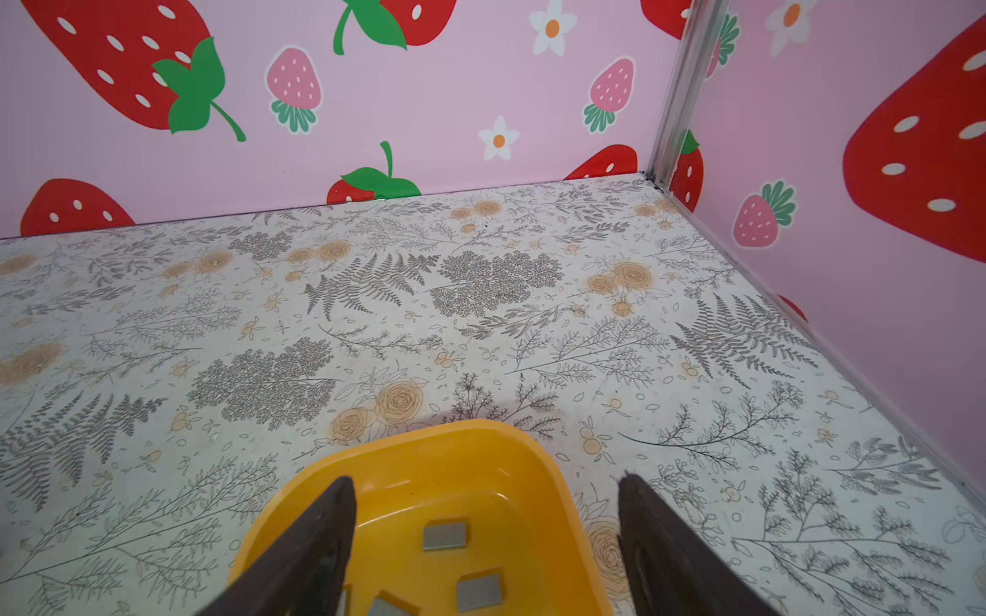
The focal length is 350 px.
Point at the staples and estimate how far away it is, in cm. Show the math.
Location: (446, 535)
Endpoints: (422, 538), (467, 534)
Apparent span = √((467 - 422)² + (538 - 534)²) = 45 px
True span ≈ 2.8 cm
Distance = focal length · true span / apparent span = 350 · 2.8 / 45 = 21.8 cm
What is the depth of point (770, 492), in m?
0.235
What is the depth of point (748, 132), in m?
0.434
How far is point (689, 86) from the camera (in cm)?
50.5
